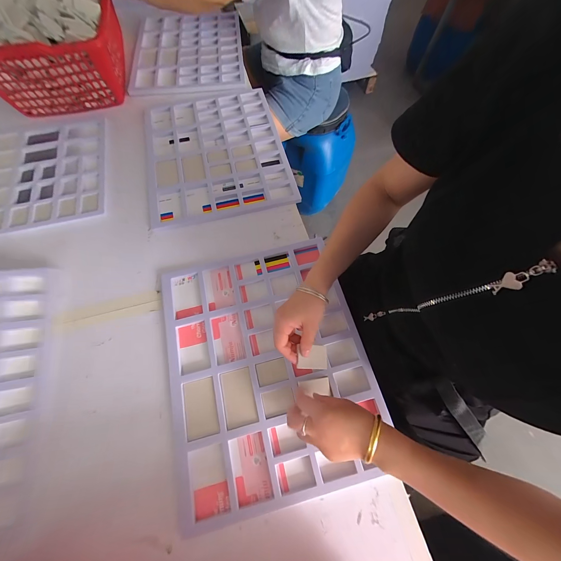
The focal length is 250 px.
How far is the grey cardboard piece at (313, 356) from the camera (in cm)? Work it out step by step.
Edges: (297, 357), (327, 357)
Physical size ≈ 5.0 cm
Apparent size = 327 − 297 = 30 px
Depth = focal length × physical size ÷ apparent size = 250 × 5.0 ÷ 30 = 41.7 cm
